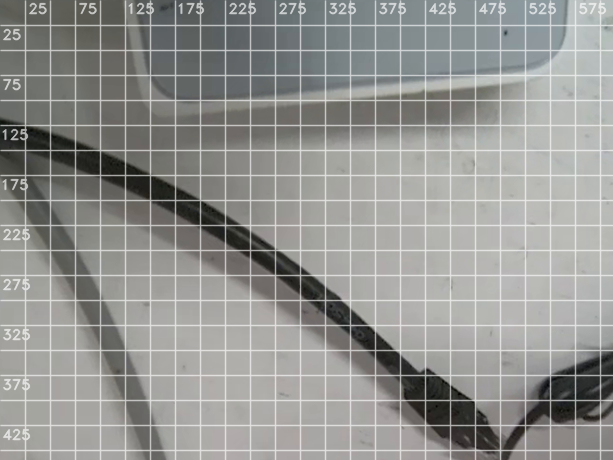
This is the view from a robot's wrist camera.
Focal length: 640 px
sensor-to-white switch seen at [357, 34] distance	15.4 centimetres
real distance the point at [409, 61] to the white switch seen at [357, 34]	1.4 centimetres
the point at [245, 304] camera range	19.2 centimetres
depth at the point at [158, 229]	18.5 centimetres
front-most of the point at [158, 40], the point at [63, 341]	The point at [158, 40]
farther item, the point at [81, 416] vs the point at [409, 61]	The point at [81, 416]
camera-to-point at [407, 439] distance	20.9 centimetres
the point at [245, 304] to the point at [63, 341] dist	5.4 centimetres
